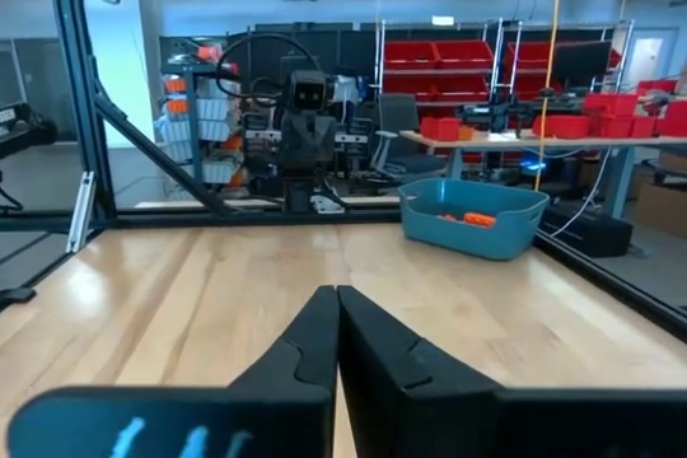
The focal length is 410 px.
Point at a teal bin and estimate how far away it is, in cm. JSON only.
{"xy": [435, 197], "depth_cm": 73.4}
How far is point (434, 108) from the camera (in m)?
3.711
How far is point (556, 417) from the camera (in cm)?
3.4
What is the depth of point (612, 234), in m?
2.626
